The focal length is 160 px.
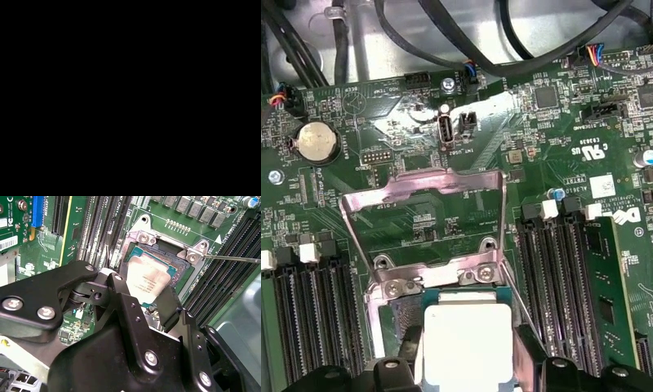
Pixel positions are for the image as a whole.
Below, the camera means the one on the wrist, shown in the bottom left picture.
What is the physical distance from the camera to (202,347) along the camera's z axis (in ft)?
0.304

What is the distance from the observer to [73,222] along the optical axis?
0.390 ft

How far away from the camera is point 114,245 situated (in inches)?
5.78

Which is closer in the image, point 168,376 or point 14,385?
point 168,376

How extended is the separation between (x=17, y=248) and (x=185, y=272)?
5.93 inches

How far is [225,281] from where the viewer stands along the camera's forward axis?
6.10 inches

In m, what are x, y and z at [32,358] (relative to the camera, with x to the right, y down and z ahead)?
(-0.037, 0.025, 0.061)

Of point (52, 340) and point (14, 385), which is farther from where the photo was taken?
point (14, 385)

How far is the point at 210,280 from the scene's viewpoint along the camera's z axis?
0.158 meters

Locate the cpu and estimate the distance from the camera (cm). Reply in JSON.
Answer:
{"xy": [148, 277], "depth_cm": 15.2}

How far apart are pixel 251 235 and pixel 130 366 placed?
14.4cm

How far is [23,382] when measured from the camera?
228mm

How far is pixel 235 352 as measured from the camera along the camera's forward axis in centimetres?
15.2

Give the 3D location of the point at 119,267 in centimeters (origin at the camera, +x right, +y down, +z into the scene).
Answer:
(-0.9, -2.3, 14.8)

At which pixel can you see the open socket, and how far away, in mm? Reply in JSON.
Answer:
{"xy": [181, 273], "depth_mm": 156}

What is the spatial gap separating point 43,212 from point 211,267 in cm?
15.9

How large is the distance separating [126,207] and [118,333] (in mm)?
103

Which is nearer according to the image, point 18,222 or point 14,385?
point 18,222

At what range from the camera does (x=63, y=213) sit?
129mm
